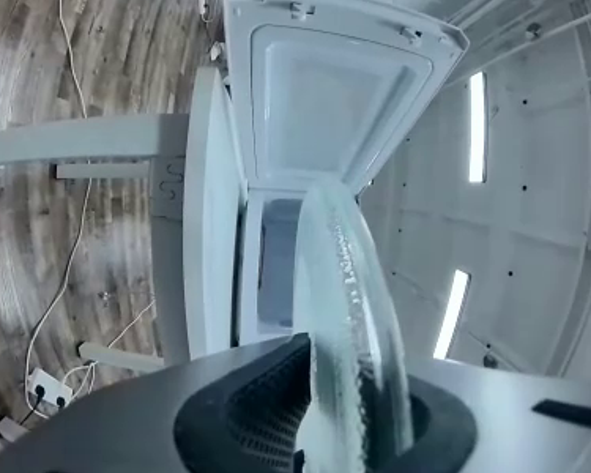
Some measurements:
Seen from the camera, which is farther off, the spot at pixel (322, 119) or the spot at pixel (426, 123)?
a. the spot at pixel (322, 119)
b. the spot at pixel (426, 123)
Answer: b
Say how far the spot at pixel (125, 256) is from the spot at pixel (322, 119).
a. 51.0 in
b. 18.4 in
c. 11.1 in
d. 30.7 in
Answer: a
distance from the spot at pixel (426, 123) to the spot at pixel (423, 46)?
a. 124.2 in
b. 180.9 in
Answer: b
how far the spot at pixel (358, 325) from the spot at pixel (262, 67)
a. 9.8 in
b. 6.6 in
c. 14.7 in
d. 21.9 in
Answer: a
